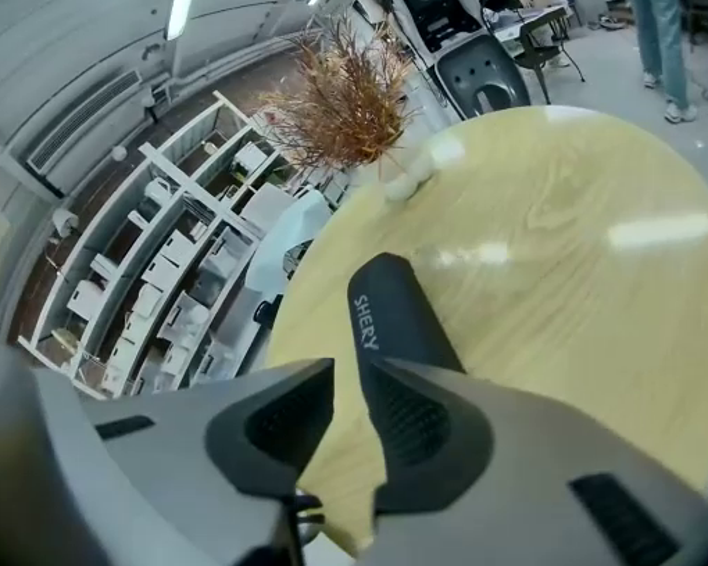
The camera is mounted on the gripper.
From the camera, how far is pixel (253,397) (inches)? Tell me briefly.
Maybe 2.6 in.
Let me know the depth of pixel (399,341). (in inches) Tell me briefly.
5.5 in.
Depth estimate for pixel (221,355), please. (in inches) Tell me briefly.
Its depth is about 65.7 in.
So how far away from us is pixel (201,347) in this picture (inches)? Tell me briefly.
It's 62.8 in away.
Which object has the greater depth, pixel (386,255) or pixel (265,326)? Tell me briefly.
That would be pixel (265,326).
